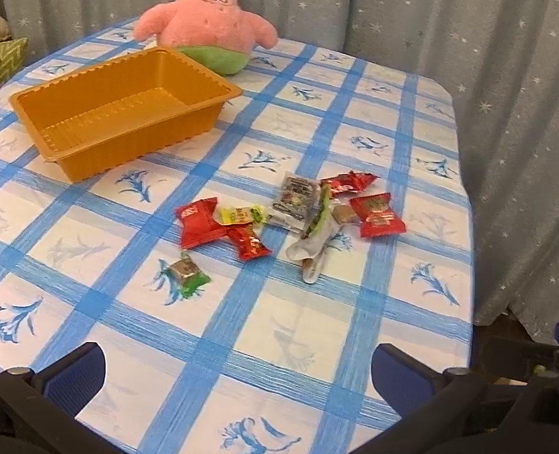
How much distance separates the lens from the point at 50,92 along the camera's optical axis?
52.0 centimetres

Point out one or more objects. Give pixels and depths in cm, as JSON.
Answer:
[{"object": "checked table", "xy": [282, 338], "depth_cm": 35.2}]

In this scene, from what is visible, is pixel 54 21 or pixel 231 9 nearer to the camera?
pixel 231 9

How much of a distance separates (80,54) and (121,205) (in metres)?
0.508

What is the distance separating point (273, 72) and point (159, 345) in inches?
22.92

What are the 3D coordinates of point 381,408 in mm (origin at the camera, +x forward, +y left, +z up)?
(312, -87, -148)

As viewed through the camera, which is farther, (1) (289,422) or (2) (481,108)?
(2) (481,108)

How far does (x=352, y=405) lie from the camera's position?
0.312 meters

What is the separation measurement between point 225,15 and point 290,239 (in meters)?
0.416

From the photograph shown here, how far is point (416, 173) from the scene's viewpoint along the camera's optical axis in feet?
1.851

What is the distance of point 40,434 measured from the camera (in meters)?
0.060

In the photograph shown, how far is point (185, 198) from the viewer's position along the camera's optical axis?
468 millimetres

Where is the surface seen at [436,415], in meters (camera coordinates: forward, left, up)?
(0.074, -0.033, -0.038)

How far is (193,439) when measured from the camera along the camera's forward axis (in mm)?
275

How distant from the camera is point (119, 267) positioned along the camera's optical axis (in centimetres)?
38.2

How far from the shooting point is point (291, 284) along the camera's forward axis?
0.398 meters

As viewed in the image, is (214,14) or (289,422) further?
(214,14)
